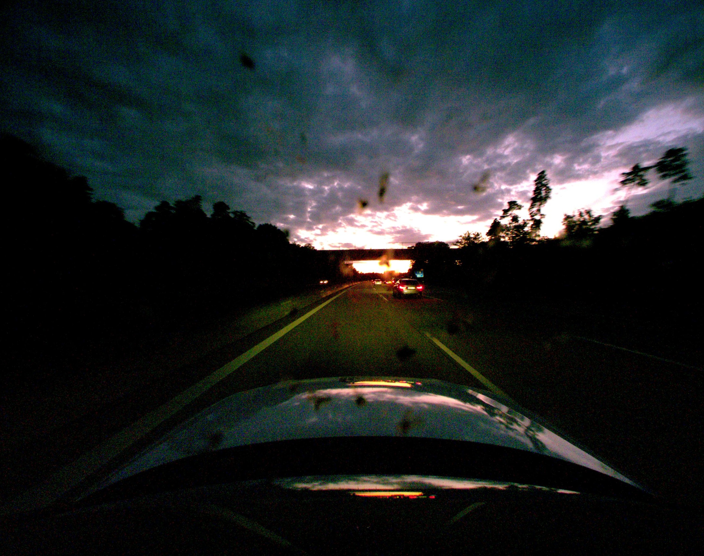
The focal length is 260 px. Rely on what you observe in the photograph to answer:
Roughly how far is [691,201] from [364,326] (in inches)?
2298

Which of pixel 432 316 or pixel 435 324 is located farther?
pixel 432 316

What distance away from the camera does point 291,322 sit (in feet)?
29.4

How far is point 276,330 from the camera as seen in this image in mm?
7584

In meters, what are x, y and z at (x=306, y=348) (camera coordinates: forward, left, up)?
(5.69, 1.08, -1.53)

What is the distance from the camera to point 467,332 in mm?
7026

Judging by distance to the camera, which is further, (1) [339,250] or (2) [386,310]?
(1) [339,250]

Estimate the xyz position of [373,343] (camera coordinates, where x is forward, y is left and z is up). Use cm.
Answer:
(602, -38, -151)

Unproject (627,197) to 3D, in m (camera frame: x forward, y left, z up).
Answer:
(66.11, -67.94, 19.57)

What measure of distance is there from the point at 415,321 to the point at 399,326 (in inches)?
42.8

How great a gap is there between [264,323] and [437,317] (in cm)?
606

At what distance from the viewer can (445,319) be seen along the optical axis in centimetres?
941

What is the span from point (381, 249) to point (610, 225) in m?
57.2

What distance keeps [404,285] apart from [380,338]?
12210 mm

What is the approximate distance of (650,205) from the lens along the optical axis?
45015mm

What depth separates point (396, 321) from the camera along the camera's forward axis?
8960 mm

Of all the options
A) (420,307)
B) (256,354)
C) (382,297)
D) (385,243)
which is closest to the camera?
(256,354)

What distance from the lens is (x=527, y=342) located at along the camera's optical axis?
593 centimetres

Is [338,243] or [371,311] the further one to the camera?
[338,243]

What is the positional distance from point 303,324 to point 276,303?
2.33 metres

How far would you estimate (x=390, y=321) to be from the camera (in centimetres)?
901

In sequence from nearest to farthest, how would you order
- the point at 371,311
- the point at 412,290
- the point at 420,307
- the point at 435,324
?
the point at 435,324
the point at 371,311
the point at 420,307
the point at 412,290

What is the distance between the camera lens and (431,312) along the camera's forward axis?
442 inches
